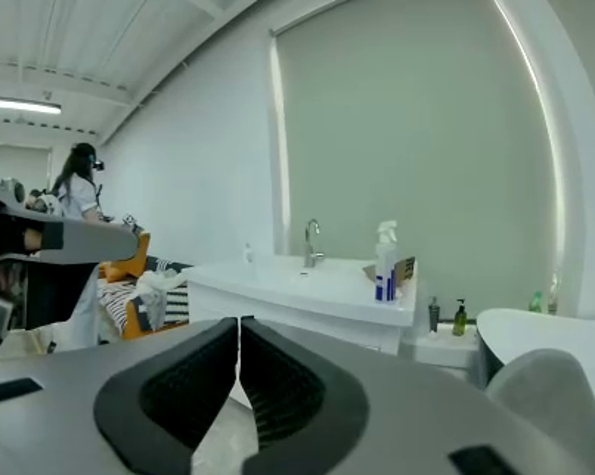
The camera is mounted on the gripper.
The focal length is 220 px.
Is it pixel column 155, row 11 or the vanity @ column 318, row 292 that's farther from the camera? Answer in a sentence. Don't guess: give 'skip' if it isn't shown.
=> It would be pixel column 155, row 11.
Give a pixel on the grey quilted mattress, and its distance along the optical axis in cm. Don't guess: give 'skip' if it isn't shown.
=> skip
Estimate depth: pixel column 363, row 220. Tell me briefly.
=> 133 cm or so.
